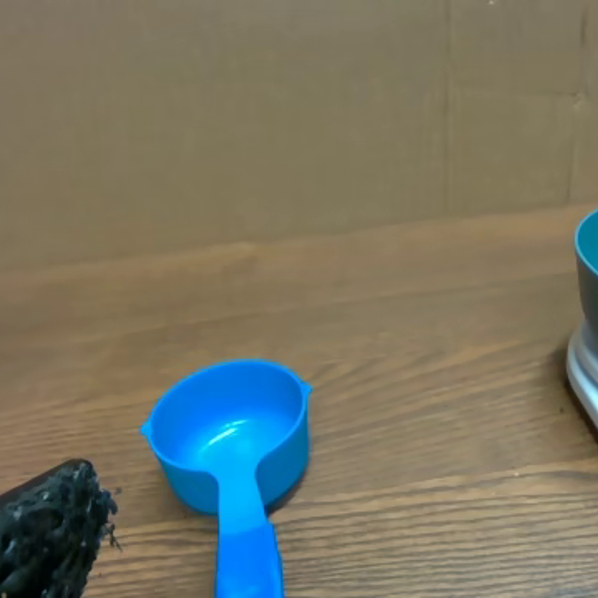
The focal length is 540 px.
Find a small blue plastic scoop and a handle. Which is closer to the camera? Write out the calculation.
Small blue plastic scoop: at (225, 429), depth ≈ 33.6 cm
Handle: at (246, 558), depth ≈ 21.5 cm
Compare the depths: 21.5 < 33.6
Answer: handle
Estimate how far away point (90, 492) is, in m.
0.093
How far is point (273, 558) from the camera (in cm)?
21.4
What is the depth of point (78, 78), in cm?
51.0
